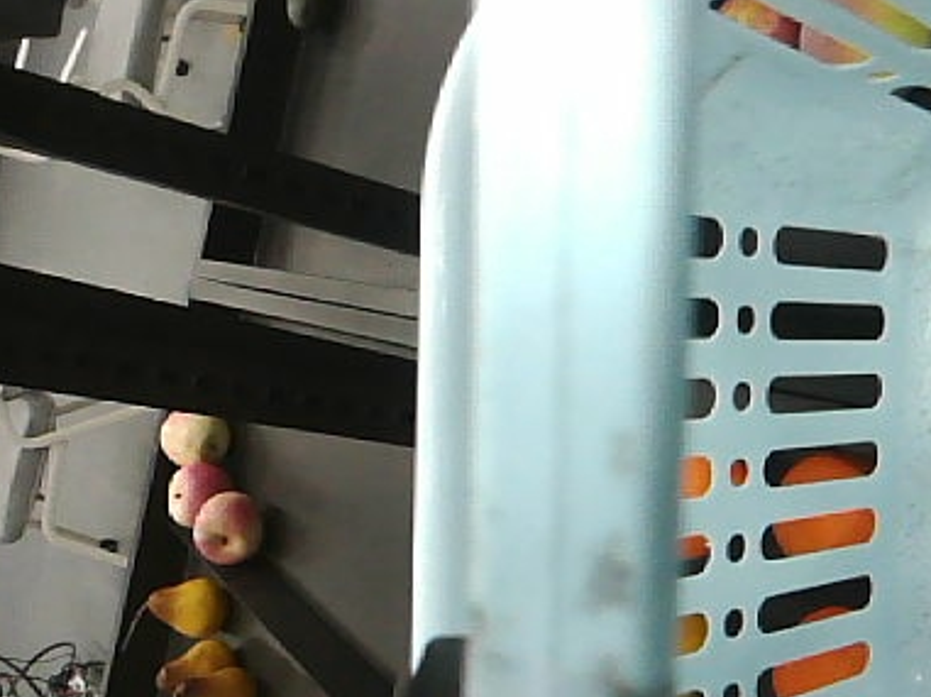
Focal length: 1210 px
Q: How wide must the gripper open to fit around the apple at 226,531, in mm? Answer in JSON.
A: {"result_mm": 76}
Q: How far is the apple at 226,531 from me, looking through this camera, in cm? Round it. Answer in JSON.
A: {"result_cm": 138}
